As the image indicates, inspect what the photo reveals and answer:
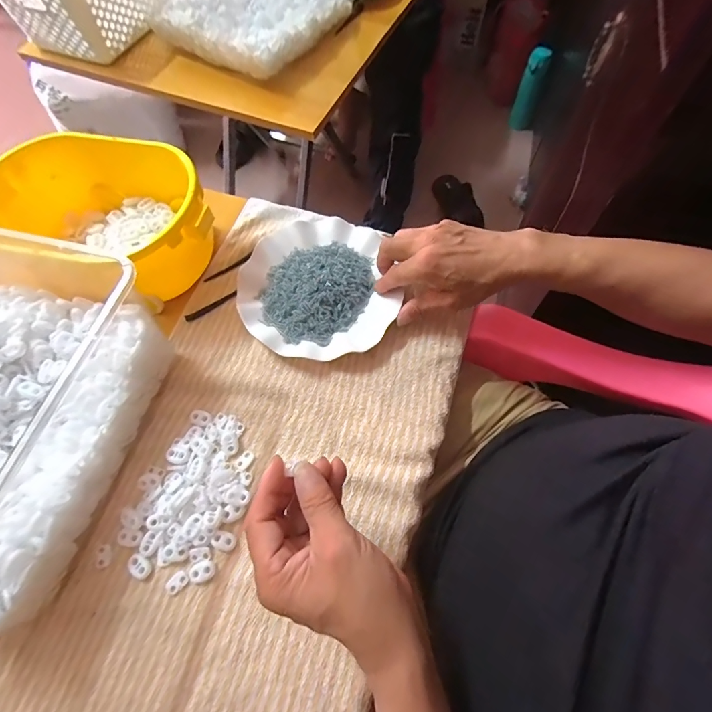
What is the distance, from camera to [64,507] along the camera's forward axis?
31.2cm

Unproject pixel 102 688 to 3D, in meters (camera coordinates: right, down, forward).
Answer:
(-0.203, 0.266, 0.316)

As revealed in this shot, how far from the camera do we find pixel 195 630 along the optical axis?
12.88 inches

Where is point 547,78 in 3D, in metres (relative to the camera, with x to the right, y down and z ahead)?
(0.567, -0.823, 1.174)

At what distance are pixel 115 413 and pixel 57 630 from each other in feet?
0.616

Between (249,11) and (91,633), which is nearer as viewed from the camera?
(91,633)

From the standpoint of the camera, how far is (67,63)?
2.258ft

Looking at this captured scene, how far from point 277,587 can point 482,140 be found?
58.21 inches

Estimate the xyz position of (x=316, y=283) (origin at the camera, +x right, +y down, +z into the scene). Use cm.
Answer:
(-4.4, -8.0, 43.6)

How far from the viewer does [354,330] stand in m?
0.429

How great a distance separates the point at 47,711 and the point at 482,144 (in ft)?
5.188

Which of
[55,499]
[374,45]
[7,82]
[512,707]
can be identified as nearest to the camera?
[512,707]

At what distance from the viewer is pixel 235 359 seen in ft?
1.411

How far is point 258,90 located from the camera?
654 millimetres

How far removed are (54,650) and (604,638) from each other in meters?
0.415

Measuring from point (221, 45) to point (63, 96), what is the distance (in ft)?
2.580

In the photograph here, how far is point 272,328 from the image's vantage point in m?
0.427

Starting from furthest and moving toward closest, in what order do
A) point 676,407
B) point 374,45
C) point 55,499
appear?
1. point 374,45
2. point 676,407
3. point 55,499

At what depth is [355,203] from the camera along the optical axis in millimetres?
1351

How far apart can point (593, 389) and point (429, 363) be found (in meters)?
0.194

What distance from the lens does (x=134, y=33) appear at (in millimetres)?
703

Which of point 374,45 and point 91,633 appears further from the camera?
point 374,45

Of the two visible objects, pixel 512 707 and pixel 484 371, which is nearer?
pixel 512 707
